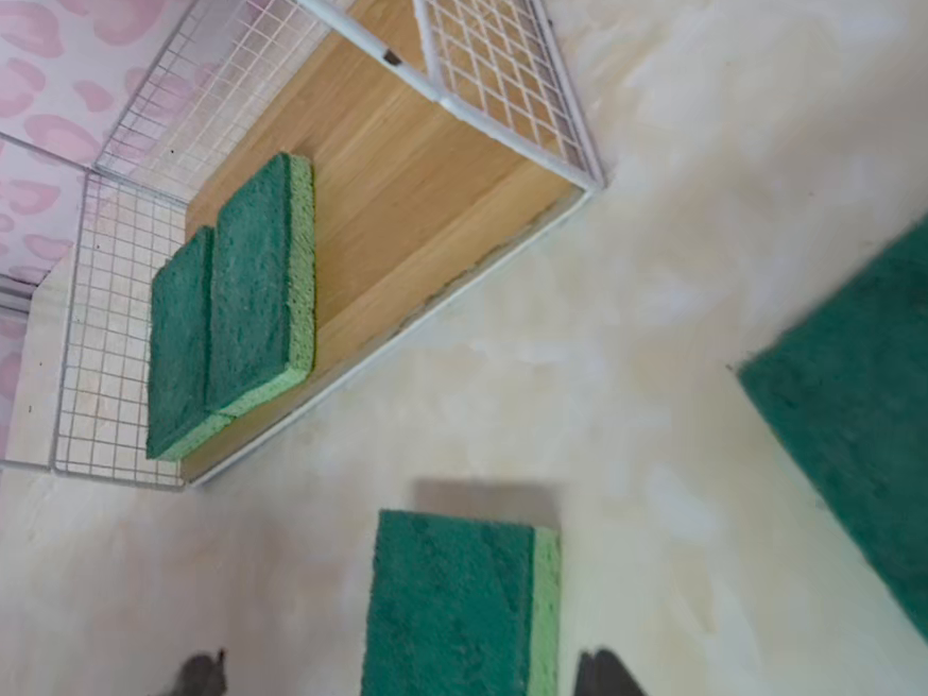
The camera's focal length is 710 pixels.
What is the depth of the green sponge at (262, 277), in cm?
35.6
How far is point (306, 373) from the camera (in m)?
0.336
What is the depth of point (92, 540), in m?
0.523
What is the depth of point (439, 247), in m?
0.290
